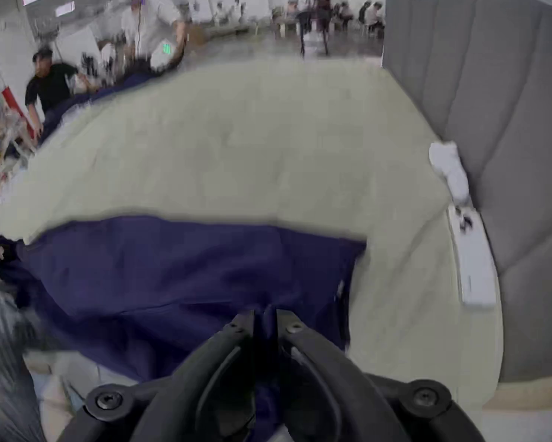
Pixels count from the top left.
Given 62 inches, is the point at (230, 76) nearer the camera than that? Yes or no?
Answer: Yes.
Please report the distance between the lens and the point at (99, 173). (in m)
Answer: ~0.40 metres.
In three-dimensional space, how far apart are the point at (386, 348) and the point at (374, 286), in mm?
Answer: ~73 millimetres.
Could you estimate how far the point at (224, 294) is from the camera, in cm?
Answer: ~18 centimetres.
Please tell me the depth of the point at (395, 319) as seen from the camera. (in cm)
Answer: ~20 centimetres.
